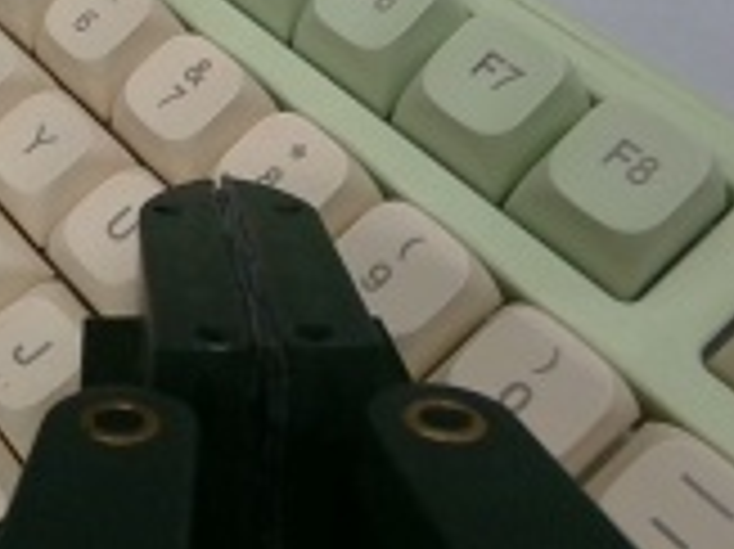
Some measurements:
Estimate the distance from the camera to point (628, 398). Tell me briefly.
About 11.2 cm.
What's the distance from my viewpoint to point (308, 105)? Answer in a sentence.
The camera is 13.2 cm from point (308, 105).
Estimate, in the real 3D scene, the distance from point (461, 321) to point (317, 510). Tell me briefly.
4.0 cm
Looking at this photo, what's the depth of point (317, 510)? Tell me briefly.
Around 8.0 cm.
If I drew a straight line from point (628, 398) to point (592, 110), how long would it be? Tell me briefly.
Around 3.4 cm.
